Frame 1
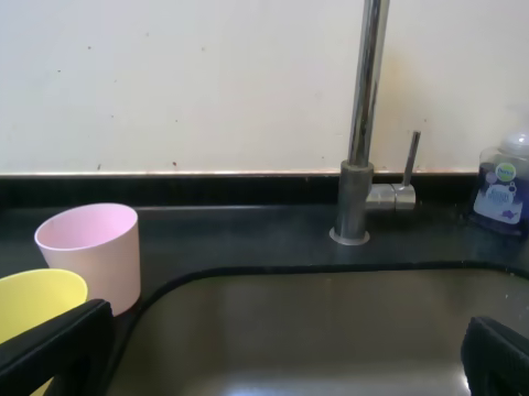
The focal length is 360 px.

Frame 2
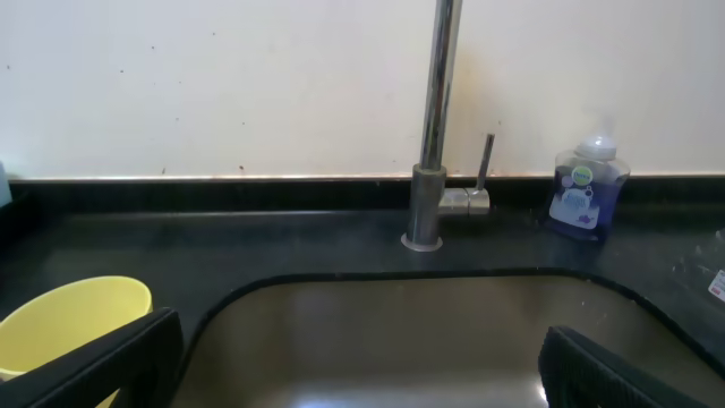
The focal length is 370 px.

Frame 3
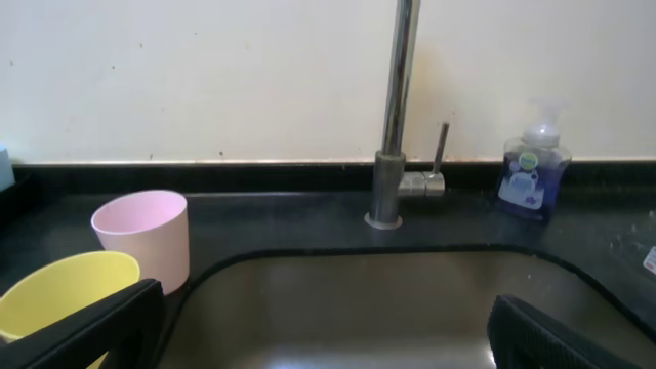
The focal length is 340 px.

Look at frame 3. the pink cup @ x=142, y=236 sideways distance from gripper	155 millimeters to the left.
